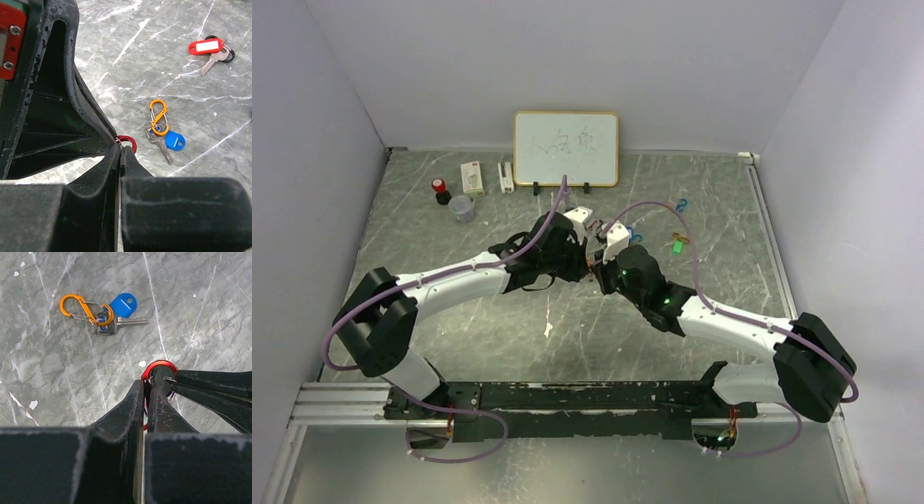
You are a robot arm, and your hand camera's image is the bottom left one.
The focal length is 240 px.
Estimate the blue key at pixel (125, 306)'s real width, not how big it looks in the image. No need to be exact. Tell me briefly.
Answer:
Somewhere near 3 centimetres.
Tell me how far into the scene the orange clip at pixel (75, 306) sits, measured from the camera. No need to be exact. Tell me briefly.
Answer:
Around 23 centimetres.
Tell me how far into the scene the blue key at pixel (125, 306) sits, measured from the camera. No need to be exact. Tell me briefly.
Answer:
25 centimetres from the camera.
